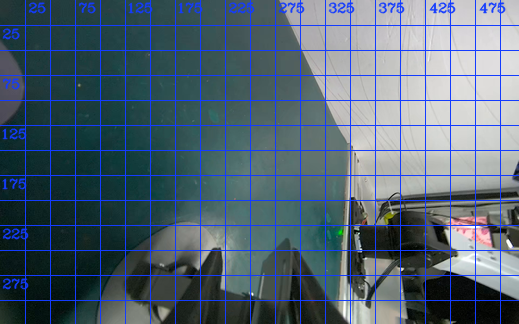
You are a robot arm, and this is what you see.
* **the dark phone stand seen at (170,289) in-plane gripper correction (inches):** 2.0 left and 1.0 down
